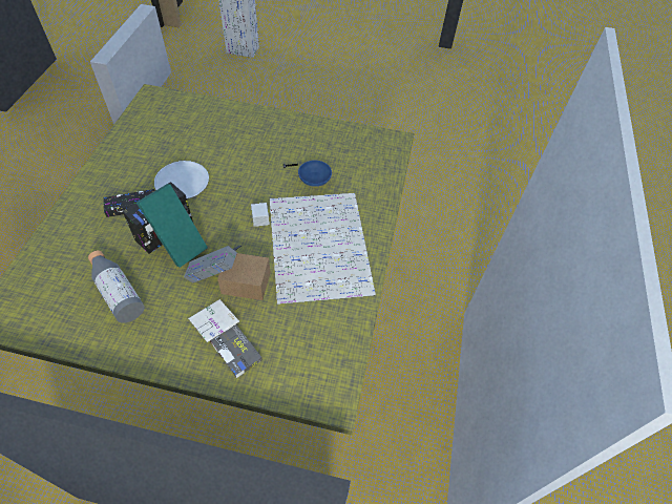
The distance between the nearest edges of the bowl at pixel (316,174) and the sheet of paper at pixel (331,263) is 1 inch.
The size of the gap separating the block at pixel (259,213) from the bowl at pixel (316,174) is 5 inches.
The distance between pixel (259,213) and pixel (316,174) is 8 inches.
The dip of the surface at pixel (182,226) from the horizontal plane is 56 degrees.
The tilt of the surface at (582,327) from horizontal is 90 degrees.
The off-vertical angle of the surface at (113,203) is 89 degrees.
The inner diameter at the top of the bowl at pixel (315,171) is 3 inches.
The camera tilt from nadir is 36 degrees.
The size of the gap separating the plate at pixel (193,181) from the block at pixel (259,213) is 5 inches.
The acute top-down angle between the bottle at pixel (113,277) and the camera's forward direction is 41 degrees.
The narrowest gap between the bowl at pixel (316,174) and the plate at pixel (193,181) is 9 inches.
